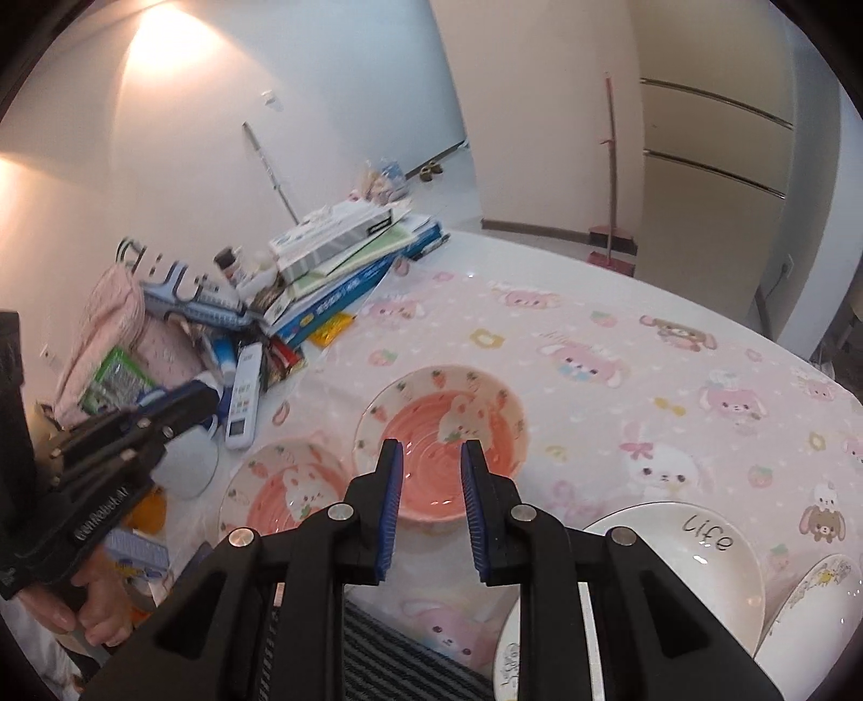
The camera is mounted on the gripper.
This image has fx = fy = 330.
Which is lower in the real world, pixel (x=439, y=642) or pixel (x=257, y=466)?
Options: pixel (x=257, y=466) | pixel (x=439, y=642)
pixel (x=439, y=642)
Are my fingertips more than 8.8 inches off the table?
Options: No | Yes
No
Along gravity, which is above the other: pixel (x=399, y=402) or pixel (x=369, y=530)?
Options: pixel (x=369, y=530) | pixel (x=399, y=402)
pixel (x=369, y=530)
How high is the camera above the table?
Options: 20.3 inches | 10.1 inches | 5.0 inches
10.1 inches
